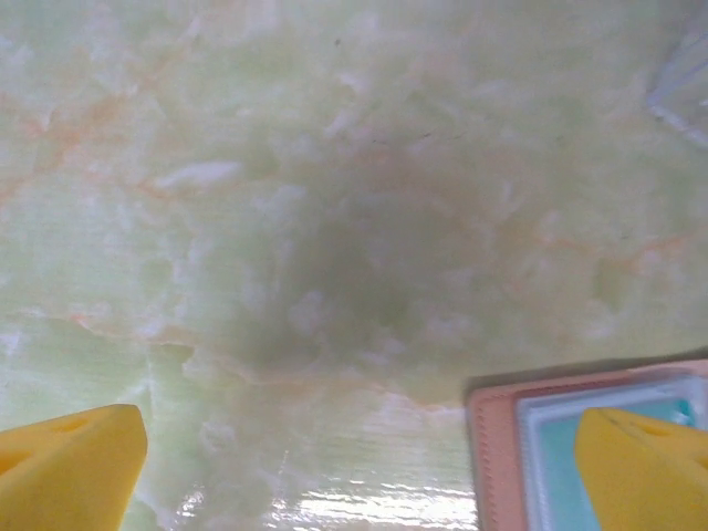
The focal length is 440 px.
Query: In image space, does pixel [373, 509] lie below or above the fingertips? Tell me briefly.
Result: In the image, pixel [373, 509] is below the fingertips.
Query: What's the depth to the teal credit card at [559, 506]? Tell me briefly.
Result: About 146 mm from the camera.
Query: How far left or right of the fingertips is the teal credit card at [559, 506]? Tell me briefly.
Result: From here, 68 mm to the right.
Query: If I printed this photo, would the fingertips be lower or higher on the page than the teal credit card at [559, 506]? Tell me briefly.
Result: The fingertips are higher in the photo.
